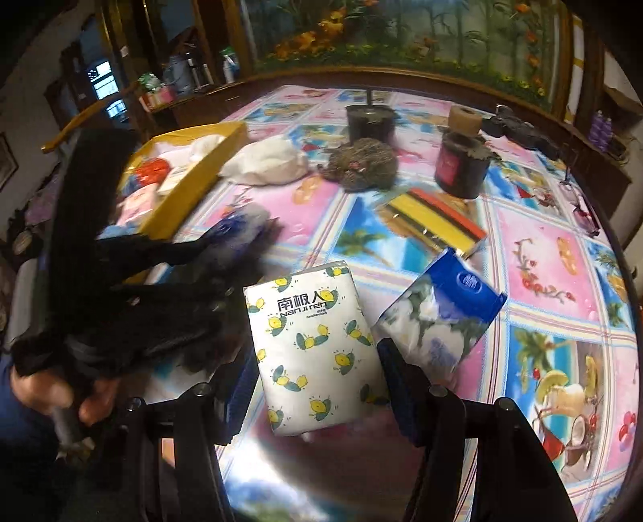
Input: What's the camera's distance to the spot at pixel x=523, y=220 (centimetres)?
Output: 19.8cm.
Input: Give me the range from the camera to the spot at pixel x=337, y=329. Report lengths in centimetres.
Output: 10.8cm.
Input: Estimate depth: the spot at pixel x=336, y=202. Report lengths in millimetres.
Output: 236mm.
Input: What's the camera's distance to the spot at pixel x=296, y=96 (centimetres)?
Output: 51.2cm.
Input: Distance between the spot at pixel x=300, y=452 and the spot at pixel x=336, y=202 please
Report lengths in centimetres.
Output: 21.4cm.
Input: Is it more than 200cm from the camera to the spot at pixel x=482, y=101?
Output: No.
